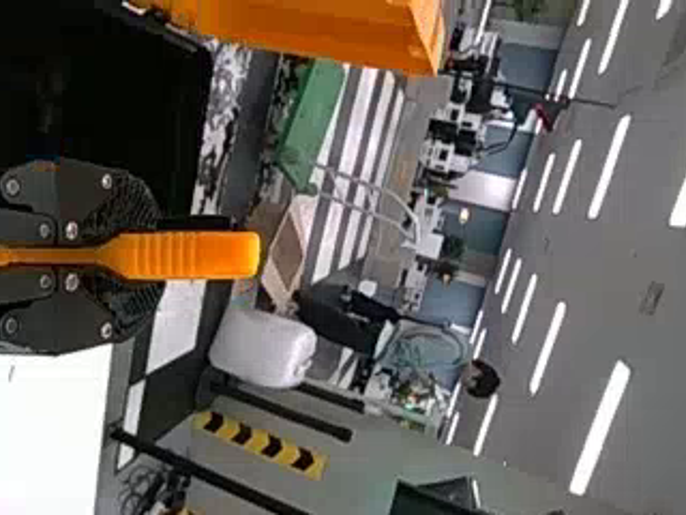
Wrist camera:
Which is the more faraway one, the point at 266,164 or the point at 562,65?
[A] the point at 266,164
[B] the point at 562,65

B

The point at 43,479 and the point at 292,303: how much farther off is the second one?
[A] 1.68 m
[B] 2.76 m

B

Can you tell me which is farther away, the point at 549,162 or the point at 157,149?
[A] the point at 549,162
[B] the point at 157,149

A

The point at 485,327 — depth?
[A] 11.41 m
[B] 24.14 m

A

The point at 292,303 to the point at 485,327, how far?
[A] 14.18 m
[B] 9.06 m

B

